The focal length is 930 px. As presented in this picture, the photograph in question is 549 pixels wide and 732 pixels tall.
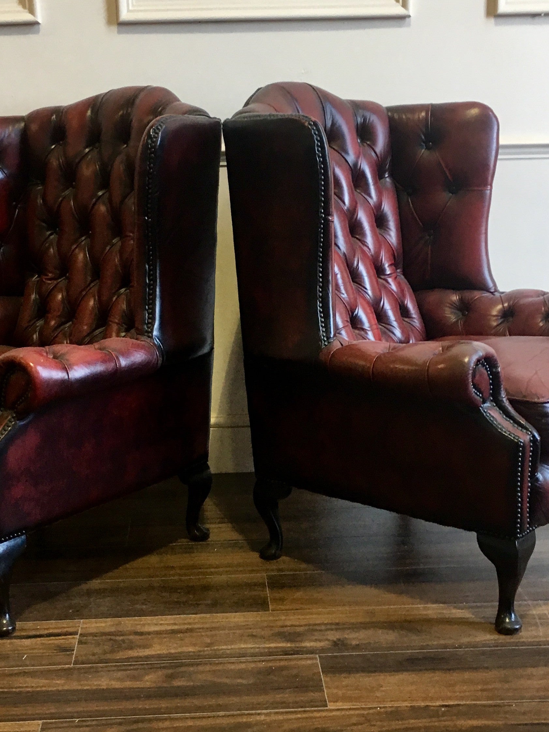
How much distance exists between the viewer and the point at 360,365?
208 centimetres

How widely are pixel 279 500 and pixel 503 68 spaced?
1532 millimetres

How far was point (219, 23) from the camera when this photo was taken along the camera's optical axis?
292 cm

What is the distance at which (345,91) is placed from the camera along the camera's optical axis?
9.79ft

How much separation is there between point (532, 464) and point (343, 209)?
2.77ft

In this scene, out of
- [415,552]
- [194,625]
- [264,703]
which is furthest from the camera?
[415,552]

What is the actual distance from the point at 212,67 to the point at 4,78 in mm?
650

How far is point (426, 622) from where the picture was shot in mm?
2078

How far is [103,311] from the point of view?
246cm

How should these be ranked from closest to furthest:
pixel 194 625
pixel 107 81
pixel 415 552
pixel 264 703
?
1. pixel 264 703
2. pixel 194 625
3. pixel 415 552
4. pixel 107 81

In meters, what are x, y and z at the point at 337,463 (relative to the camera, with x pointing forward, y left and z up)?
(2.23, -0.15, -0.24)

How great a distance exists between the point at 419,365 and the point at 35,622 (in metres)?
1.06

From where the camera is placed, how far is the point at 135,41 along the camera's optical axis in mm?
2913

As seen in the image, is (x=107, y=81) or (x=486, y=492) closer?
(x=486, y=492)

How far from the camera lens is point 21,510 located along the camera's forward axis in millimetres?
2036

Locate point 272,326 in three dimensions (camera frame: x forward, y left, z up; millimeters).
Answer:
(2301, 5, 95)

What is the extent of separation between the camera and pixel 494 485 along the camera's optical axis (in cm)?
197

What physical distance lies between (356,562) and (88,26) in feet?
5.94

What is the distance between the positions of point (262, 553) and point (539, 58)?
1.79 metres

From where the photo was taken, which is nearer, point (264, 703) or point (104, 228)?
point (264, 703)

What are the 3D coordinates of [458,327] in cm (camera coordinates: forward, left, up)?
(263, -52, 11)

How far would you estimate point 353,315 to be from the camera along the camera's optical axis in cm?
233

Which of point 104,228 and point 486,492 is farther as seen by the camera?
point 104,228
